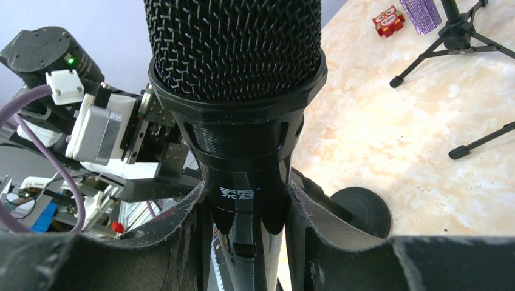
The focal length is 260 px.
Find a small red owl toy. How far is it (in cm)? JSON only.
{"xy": [388, 21], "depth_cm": 55.1}
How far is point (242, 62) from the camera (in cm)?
7.1
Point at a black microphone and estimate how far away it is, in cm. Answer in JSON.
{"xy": [238, 69], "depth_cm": 7.2}
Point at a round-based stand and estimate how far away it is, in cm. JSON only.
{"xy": [362, 202], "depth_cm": 40.2}
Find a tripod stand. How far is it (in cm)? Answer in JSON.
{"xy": [457, 33], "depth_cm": 37.6}
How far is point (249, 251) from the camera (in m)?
0.130
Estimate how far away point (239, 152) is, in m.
0.088
